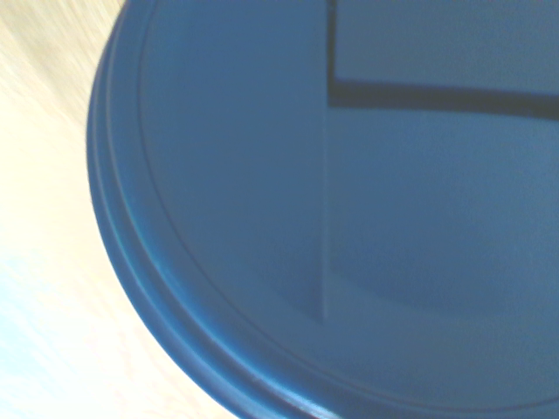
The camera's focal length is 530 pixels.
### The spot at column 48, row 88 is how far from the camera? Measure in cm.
29.6 centimetres

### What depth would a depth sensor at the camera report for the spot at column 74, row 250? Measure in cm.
35.0 centimetres

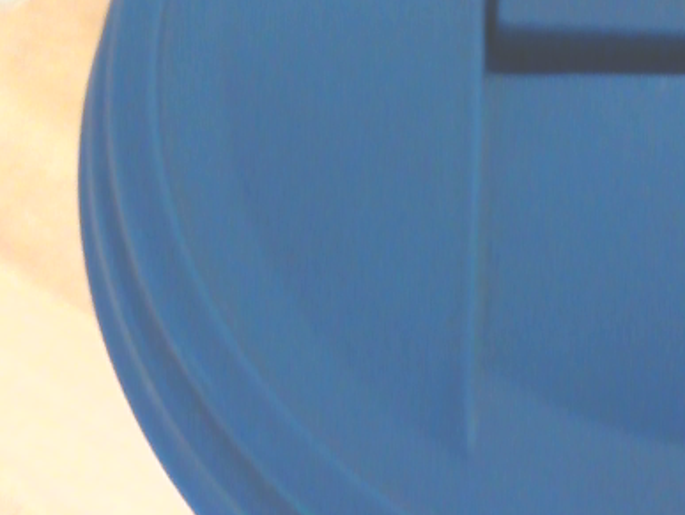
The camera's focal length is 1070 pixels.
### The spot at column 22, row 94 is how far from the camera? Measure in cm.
37.1 centimetres

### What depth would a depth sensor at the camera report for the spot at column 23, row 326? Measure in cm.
35.8 centimetres

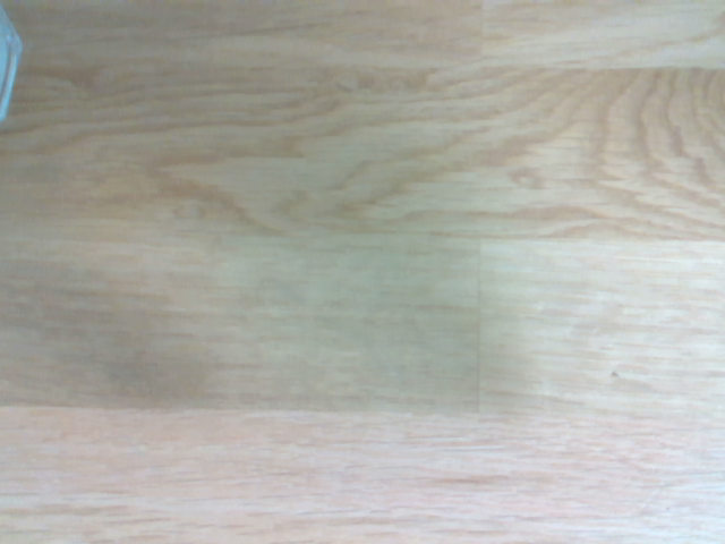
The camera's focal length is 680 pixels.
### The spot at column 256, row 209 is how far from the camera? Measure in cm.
21.6 centimetres

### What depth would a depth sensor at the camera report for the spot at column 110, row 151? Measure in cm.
21.5 centimetres

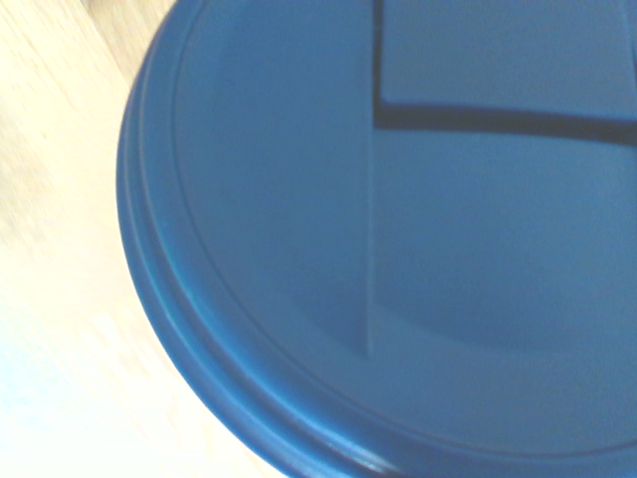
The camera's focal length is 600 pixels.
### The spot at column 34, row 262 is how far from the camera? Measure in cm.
32.9 centimetres

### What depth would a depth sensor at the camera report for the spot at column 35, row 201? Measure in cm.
31.6 centimetres

